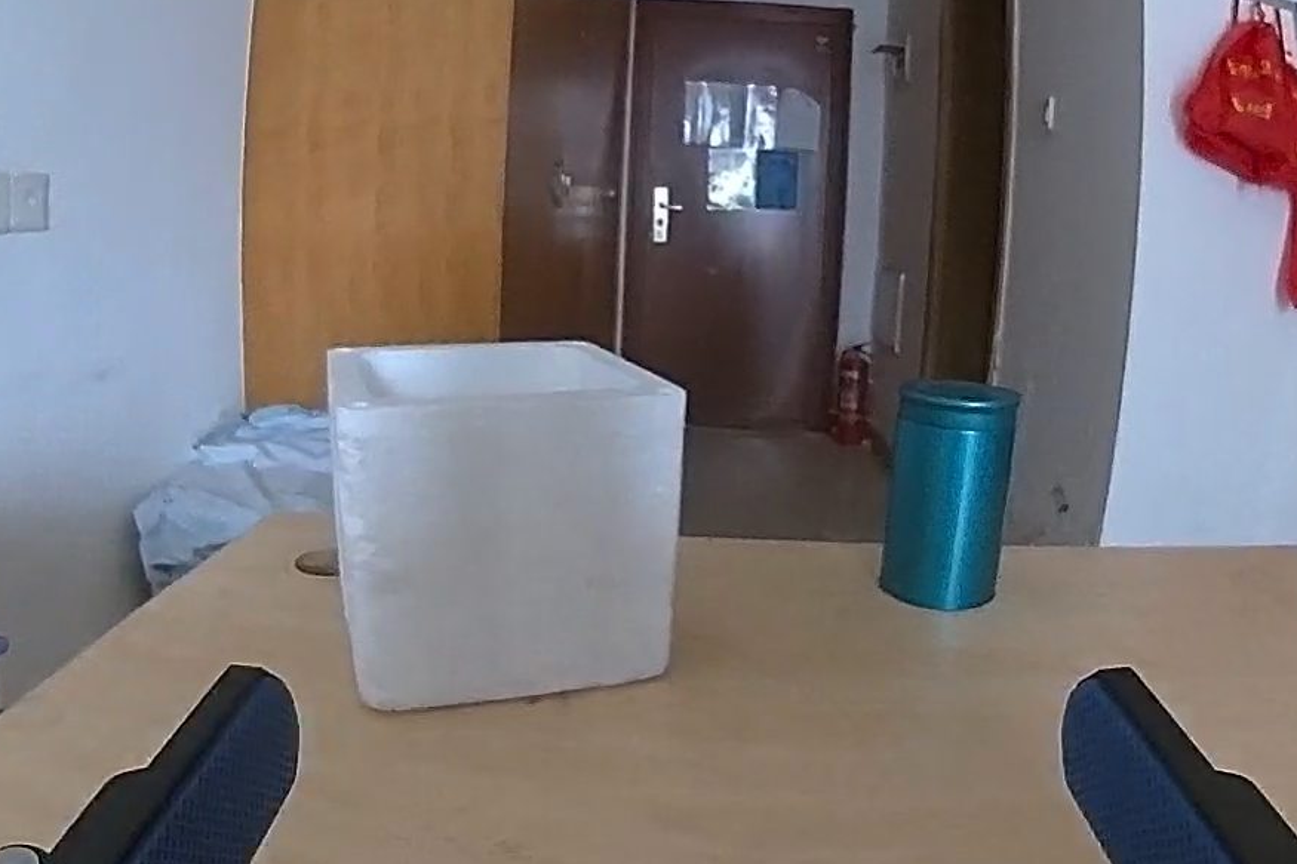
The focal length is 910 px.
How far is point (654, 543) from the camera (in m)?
0.464
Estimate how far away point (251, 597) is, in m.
0.549
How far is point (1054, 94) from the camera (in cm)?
203.4
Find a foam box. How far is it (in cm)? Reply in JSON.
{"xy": [503, 483], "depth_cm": 41.9}
